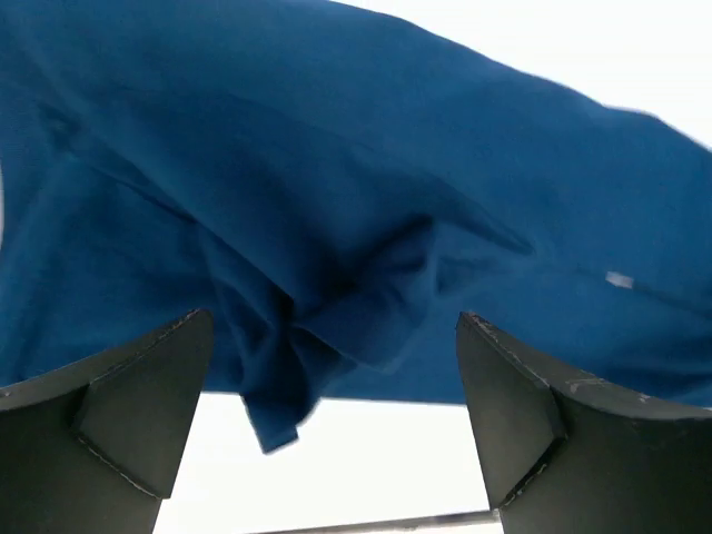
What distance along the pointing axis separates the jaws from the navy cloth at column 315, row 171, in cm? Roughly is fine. 6
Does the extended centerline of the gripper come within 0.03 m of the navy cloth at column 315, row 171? Yes
